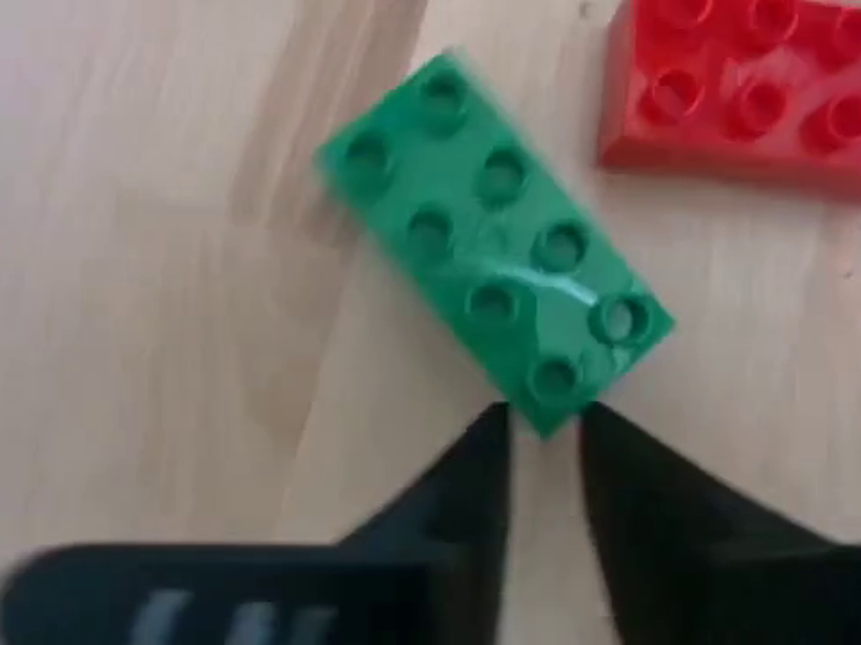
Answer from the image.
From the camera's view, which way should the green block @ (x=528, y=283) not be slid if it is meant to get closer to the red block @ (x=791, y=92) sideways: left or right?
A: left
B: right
A

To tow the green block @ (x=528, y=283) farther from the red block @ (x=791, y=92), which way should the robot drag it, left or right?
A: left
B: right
A

